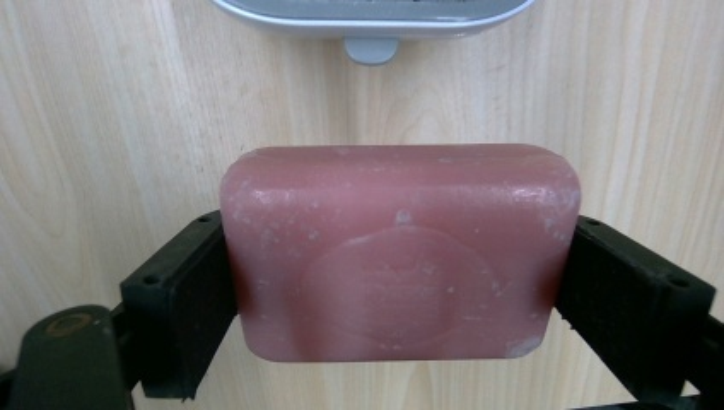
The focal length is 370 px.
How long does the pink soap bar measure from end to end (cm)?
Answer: 7.3 centimeters
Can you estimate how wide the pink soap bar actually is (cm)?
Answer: 5.0 centimeters
